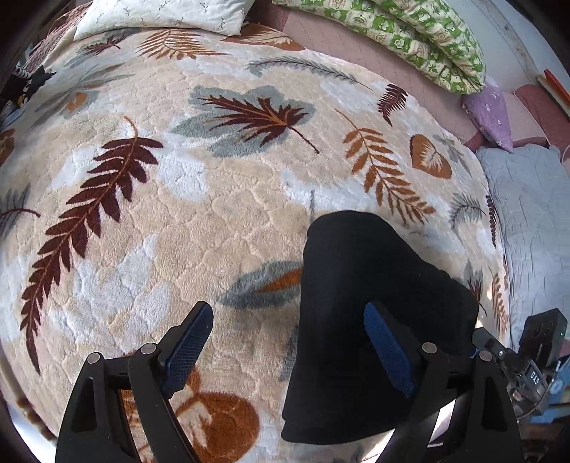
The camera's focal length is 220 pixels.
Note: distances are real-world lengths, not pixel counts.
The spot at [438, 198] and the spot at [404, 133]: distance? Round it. 11 centimetres
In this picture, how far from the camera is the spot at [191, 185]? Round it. 14 centimetres
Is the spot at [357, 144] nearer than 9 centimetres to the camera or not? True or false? false
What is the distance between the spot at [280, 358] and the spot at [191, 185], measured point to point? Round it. 13 centimetres
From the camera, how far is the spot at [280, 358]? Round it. 13 centimetres
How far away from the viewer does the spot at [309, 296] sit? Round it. 13 centimetres
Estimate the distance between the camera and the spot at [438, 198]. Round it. 25 centimetres
